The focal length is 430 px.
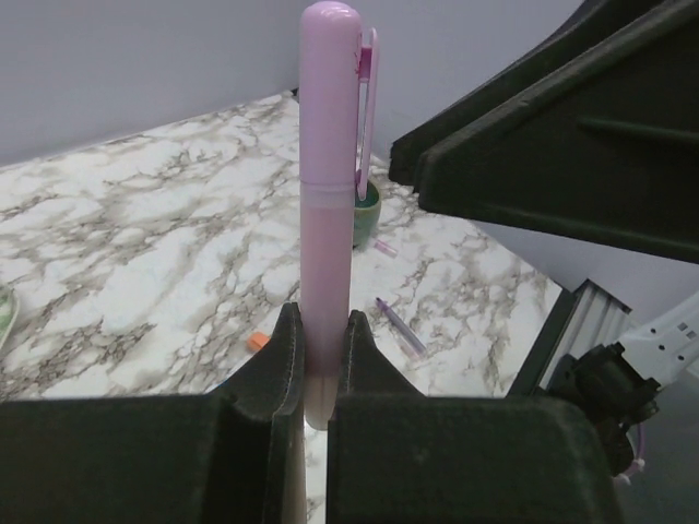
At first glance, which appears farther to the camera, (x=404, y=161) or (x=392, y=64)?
(x=392, y=64)

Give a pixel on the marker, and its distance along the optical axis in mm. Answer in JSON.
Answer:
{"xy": [328, 217], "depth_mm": 106}

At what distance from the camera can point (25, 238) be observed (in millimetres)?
519

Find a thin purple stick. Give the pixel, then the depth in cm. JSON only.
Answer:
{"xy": [400, 325], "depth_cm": 60.0}

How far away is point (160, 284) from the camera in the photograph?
1.748ft

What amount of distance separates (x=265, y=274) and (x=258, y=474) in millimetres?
551

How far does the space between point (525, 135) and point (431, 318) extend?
0.557 metres

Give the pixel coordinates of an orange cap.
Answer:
[258,341]

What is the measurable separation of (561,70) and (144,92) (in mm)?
755

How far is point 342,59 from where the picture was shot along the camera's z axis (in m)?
0.092

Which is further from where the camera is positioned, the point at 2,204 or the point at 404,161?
the point at 2,204

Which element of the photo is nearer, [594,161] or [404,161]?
[594,161]

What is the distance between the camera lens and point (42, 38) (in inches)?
21.01

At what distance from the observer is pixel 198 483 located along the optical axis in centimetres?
3.4

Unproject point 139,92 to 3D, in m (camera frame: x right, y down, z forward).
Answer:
(-0.343, -0.282, 0.682)

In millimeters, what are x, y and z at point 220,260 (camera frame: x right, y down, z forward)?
(-181, -9, 586)

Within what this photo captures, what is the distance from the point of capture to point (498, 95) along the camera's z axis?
128 mm

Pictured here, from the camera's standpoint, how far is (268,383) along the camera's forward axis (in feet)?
0.273

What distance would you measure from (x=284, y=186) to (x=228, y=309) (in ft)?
0.901

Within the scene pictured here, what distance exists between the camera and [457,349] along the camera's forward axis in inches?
23.76
